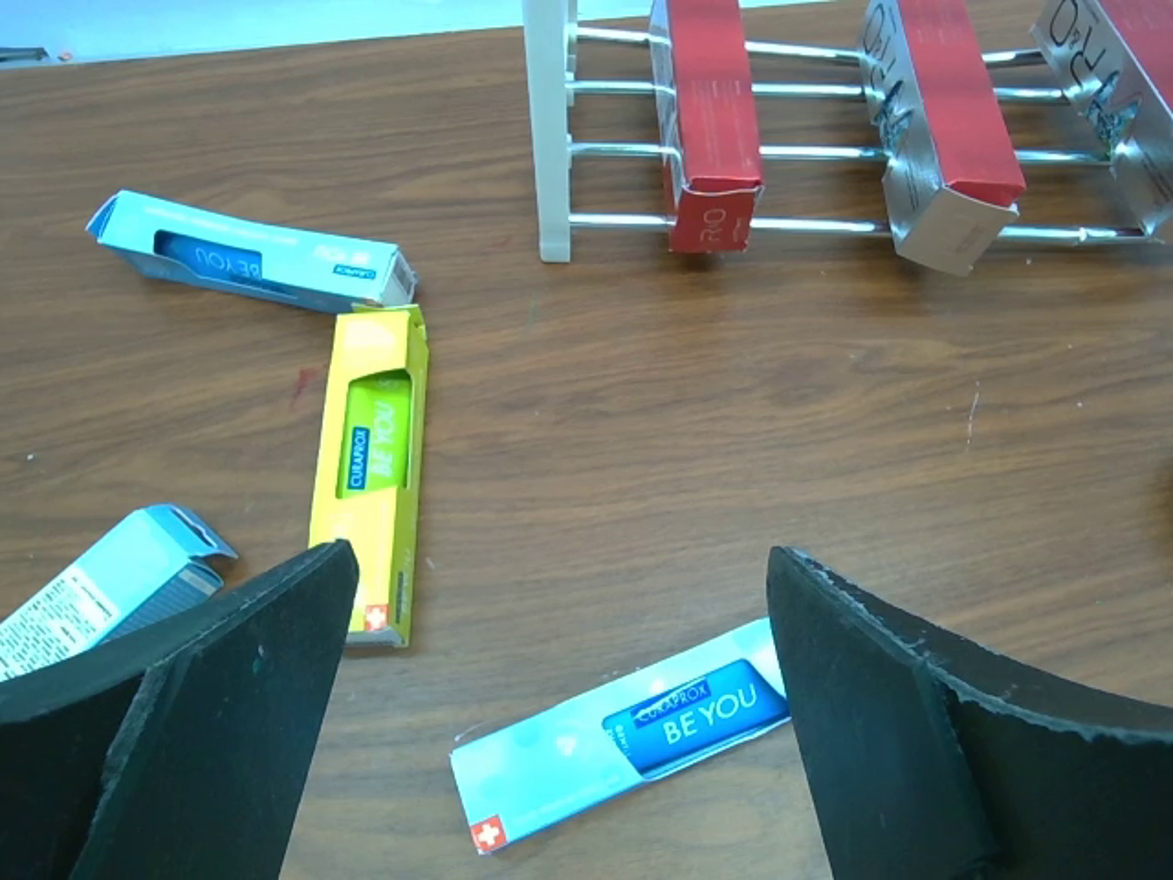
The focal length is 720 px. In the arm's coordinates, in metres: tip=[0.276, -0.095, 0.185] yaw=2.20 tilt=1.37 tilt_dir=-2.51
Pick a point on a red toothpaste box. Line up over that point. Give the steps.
Red toothpaste box: at (706, 110)
Spot straight below the gripper: (577, 696)
Error right in the picture ~ 0.064 m
Error up in the picture ~ 0.273 m
Picture right, in the arm's axes = (cos(yaw), sin(yaw)) = (cos(2.20), sin(2.20)) = (-0.589, 0.808)
Picture up, in the arm's axes = (-sin(yaw), cos(yaw)) = (-0.808, -0.589)
Move = error right * picture right + error up * picture up = 0.064 * (-0.589, 0.808) + 0.273 * (-0.808, -0.589) = (-0.258, -0.109) m
New position = tip + move = (0.276, -0.095) + (-0.258, -0.109) = (0.018, -0.204) m
Length of the move = sqrt((-0.258)**2 + (-0.109)**2) = 0.280 m
Lined up before moving (within 0.02 m)? 0.280 >= 0.02, so no
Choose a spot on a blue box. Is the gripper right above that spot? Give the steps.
Blue box: at (710, 697)
Spot straight below the gripper: (577, 696)
Error right in the picture ~ 0.051 m
Error up in the picture ~ 0.000 m
Picture right, in the arm's axes = (cos(yaw), sin(yaw)) = (cos(2.20), sin(2.20)) = (-0.589, 0.808)
Picture up, in the arm's axes = (-sin(yaw), cos(yaw)) = (-0.808, -0.589)
Move = error right * picture right + error up * picture up = 0.051 * (-0.589, 0.808) + 0.000 * (-0.808, -0.589) = (-0.030, 0.041) m
New position = tip + move = (0.276, -0.095) + (-0.030, 0.041) = (0.246, -0.054) m
Length of the move = sqrt((-0.030)**2 + 0.041**2) = 0.051 m
Lined up (within 0.02 m)? 0.051 >= 0.02, so no
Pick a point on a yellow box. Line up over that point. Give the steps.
Yellow box: at (363, 490)
Spot straight below the gripper: (577, 696)
Error right in the picture ~ -0.094 m
Error up in the picture ~ 0.086 m
Picture right, in the arm's axes = (cos(yaw), sin(yaw)) = (cos(2.20), sin(2.20)) = (-0.589, 0.808)
Picture up, in the arm's axes = (-sin(yaw), cos(yaw)) = (-0.808, -0.589)
Move = error right * picture right + error up * picture up = -0.094 * (-0.589, 0.808) + 0.086 * (-0.808, -0.589) = (-0.014, -0.127) m
New position = tip + move = (0.276, -0.095) + (-0.014, -0.127) = (0.262, -0.222) m
Length of the move = sqrt((-0.014)**2 + (-0.127)**2) = 0.128 m
Lined up before moving (within 0.02 m)? 0.128 >= 0.02, so no
